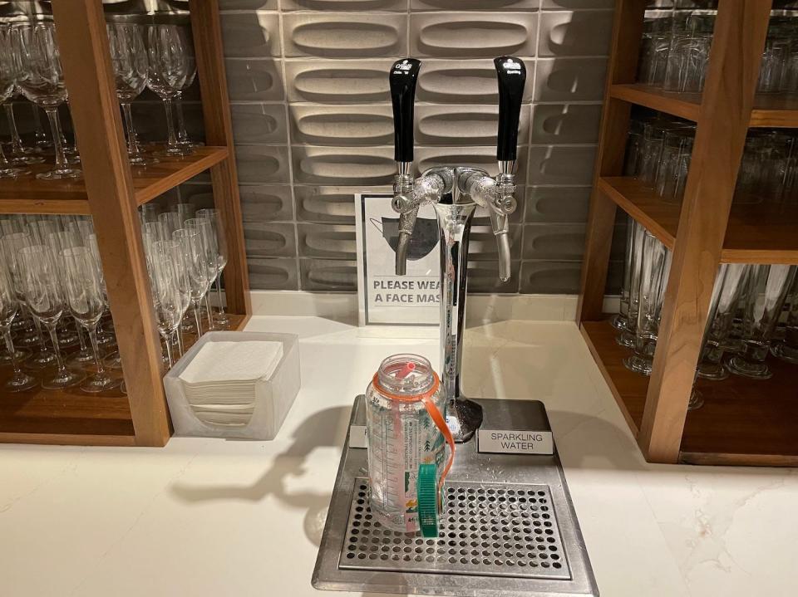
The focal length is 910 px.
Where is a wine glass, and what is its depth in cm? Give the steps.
Location: (44, 84)
Edges: (31, 24), (64, 177)
Apparent span = sqrt((64 - 31)^2 + (177 - 24)^2) = 157 px
Physical span ≈ 20.0 cm
Distance from the camera = focal length * physical span / apparent span = 910 * 20.0 / 157 = 115.9 cm
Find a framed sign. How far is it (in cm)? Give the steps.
Location: (381, 265)
Edges: (380, 193), (408, 325)
Apparent span = sqrt((408 - 380)^2 + (325 - 193)^2) = 135 px
Physical span ≈ 21.3 cm
Distance from the camera = focal length * physical span / apparent span = 910 * 21.3 / 135 = 143.6 cm
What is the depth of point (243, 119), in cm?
142.5
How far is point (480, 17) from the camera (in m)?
1.339
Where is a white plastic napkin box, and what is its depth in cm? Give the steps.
Location: (262, 394)
Edges: (170, 411), (298, 373)
Apparent span = sqrt((298 - 170)^2 + (411 - 373)^2) = 134 px
Physical span ≈ 17.7 cm
Distance from the camera = focal length * physical span / apparent span = 910 * 17.7 / 134 = 120.2 cm
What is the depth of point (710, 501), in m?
1.097
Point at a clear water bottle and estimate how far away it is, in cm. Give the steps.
Location: (407, 444)
Edges: (404, 354), (409, 530)
Apparent span = sqrt((409 - 404)^2 + (530 - 354)^2) = 176 px
Physical span ≈ 19.4 cm
Distance from the camera = focal length * physical span / apparent span = 910 * 19.4 / 176 = 100.3 cm
